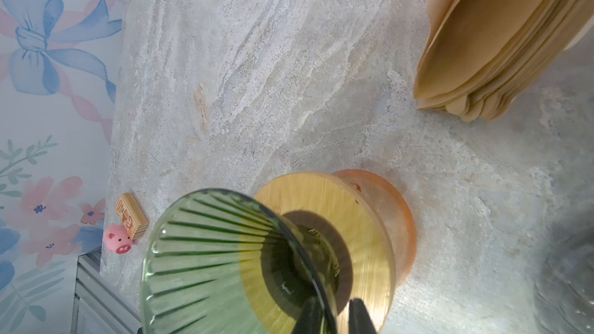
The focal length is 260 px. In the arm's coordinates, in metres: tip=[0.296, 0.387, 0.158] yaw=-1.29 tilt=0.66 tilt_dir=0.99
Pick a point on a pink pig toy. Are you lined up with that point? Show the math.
Pink pig toy: pixel (117, 242)
Going straight down, the gripper lands at: (330, 313)
Error right in the picture ≈ -0.405 m
Error up in the picture ≈ -0.052 m (measured in the arm's xy plane; from this camera angle, the point appears above the landing spot)
Picture right, in the arm's axes = (cos(yaw), sin(yaw)) = (cos(-1.29), sin(-1.29)) = (0.277, -0.961)
Picture up, in the arm's axes = (-sin(yaw), cos(yaw)) = (0.961, 0.277)
Move = error right × picture right + error up × picture up = -0.405 × (0.277, -0.961) + (-0.052) × (0.961, 0.277) = (-0.162, 0.375) m
Goal = tip + move = (0.296, 0.387) + (-0.162, 0.375) = (0.134, 0.762) m
Distance to move = √((-0.162)² + 0.375²) = 0.408 m
Lined up (within 0.02 m)? 0.408 ≥ 0.02, so no
